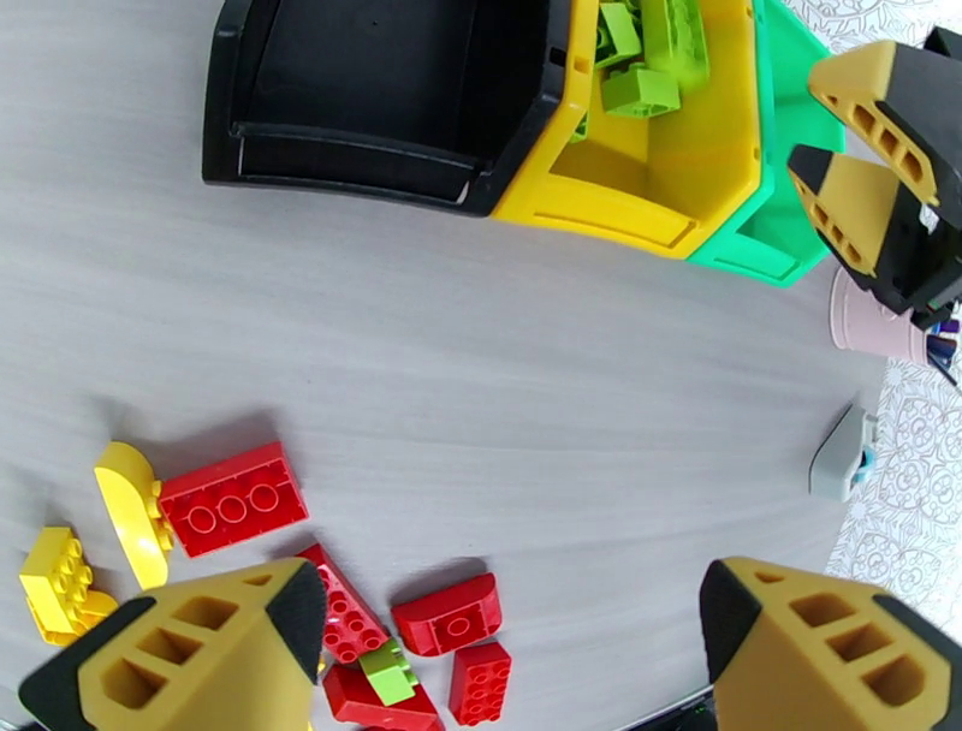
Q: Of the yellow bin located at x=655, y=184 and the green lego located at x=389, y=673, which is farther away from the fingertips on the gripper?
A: yellow bin
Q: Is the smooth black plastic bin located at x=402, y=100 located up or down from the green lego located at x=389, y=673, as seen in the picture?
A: up
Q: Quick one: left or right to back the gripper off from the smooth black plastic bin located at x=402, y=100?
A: right
